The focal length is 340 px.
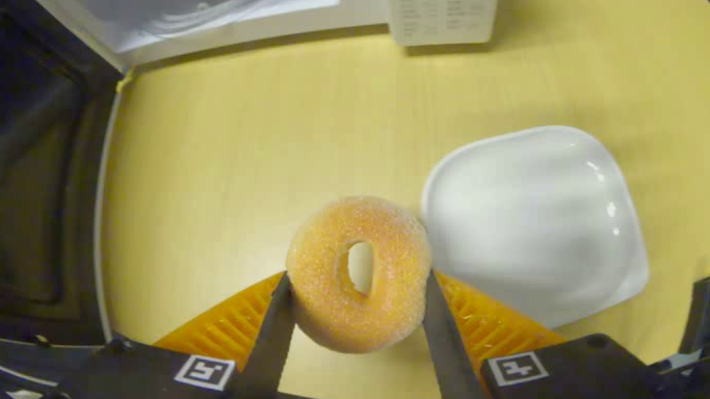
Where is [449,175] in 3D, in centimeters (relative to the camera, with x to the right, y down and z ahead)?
(6.3, -1.7, 21.4)

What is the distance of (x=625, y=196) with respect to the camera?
0.172 metres

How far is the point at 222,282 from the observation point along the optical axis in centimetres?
23.8

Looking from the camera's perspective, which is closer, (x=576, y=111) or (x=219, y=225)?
(x=576, y=111)

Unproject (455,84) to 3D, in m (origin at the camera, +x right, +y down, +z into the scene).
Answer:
(0.080, -0.099, 0.235)

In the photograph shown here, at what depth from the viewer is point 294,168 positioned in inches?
9.81

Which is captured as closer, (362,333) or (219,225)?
(362,333)

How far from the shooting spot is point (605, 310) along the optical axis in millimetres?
167

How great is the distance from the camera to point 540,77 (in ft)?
0.716

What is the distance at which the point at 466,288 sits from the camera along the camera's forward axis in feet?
0.417

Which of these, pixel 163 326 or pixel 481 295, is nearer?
pixel 481 295

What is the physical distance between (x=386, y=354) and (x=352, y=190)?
13.3cm

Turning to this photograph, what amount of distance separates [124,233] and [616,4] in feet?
1.921

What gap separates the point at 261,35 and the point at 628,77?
34.6cm

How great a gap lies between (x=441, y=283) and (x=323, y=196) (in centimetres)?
12.8

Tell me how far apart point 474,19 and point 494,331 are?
0.224m

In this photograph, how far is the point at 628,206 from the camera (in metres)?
0.170

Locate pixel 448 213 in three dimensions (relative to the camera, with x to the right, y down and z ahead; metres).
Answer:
(0.060, 0.012, 0.209)

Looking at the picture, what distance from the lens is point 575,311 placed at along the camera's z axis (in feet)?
0.562

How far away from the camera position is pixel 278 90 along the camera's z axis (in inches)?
10.74

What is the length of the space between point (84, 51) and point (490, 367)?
437 mm

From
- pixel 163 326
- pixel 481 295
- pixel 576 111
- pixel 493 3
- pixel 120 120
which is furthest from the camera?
pixel 120 120

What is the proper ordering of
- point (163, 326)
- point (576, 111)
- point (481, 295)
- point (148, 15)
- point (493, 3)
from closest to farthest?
1. point (481, 295)
2. point (493, 3)
3. point (576, 111)
4. point (163, 326)
5. point (148, 15)
